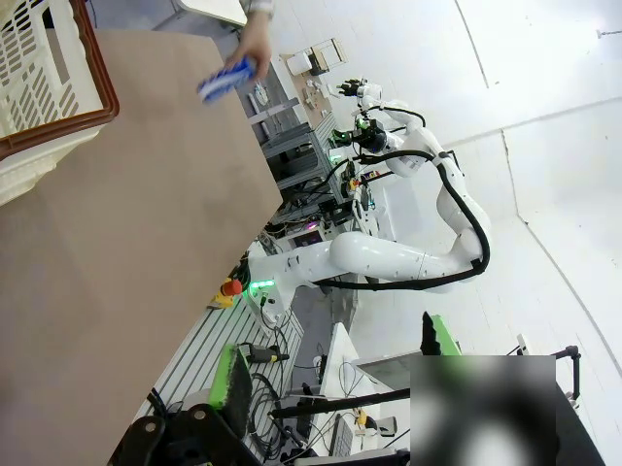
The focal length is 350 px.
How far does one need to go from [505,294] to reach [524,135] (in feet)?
7.032

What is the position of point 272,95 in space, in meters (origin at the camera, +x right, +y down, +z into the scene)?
(-0.568, -1.936, 4.081)

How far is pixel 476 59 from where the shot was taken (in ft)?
11.661

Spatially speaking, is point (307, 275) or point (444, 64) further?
point (444, 64)

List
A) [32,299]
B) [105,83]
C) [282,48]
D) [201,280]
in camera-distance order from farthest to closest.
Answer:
[282,48] → [201,280] → [32,299] → [105,83]

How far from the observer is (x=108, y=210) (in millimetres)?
477

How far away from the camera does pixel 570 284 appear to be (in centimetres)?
268.0

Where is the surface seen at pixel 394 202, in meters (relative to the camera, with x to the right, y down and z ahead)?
(0.734, -0.463, 3.308)

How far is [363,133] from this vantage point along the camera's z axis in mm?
1061

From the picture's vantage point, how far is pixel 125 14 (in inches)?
74.52

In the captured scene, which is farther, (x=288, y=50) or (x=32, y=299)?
(x=288, y=50)

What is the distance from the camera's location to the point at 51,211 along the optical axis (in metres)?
0.374

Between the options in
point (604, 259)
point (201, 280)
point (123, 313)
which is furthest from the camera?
point (604, 259)

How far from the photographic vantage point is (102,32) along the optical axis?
0.491 m

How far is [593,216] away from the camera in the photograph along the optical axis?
327.4 cm

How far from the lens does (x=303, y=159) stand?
308.0cm

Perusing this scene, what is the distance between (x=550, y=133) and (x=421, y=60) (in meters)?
1.892

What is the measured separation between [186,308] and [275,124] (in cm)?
351.9

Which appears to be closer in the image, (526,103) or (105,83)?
(105,83)

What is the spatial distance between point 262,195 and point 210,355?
486 millimetres

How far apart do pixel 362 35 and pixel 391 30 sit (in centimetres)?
36.8

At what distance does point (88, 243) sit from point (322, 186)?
2.538m

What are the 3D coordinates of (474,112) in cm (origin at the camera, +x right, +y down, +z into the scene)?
(196.1, -173.1, 387.0)
